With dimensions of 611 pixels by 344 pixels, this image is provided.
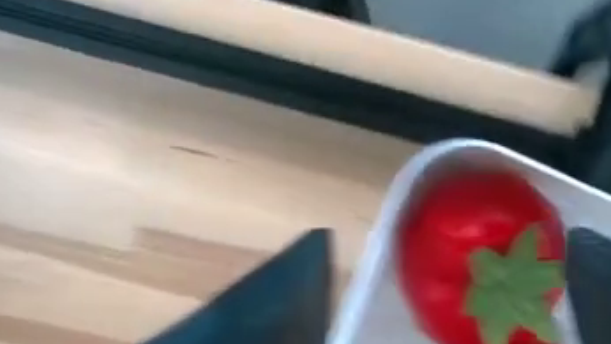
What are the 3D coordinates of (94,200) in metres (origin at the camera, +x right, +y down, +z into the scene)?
(-0.095, 0.013, 0.285)

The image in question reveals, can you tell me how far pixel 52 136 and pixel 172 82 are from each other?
6.2cm

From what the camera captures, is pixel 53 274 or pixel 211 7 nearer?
pixel 211 7

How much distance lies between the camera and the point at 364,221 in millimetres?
263

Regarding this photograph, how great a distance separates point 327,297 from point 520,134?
162mm

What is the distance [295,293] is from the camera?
8.1 centimetres

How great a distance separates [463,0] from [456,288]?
3.146 ft

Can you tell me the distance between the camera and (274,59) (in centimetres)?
25.4

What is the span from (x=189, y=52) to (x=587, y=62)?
177 millimetres

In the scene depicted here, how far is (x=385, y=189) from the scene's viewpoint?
0.260m

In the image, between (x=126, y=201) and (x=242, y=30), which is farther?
(x=126, y=201)

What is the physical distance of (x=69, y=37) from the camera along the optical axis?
0.270 m

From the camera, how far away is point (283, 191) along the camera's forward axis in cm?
26.9

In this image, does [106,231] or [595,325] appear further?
[106,231]

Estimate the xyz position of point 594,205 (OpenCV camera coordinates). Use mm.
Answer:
(94, 11, 175)

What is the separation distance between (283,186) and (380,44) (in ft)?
0.255

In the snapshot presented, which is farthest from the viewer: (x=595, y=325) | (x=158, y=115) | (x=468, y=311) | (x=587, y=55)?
(x=158, y=115)

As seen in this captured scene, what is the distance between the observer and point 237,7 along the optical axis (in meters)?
0.263

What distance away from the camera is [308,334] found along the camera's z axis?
8.8 cm

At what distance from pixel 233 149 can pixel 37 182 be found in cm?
9.3

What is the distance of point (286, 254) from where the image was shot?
0.095 meters

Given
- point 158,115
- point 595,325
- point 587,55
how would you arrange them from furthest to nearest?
point 158,115 → point 587,55 → point 595,325

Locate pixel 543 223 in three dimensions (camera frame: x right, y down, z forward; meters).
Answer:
(0.082, 0.018, 0.188)
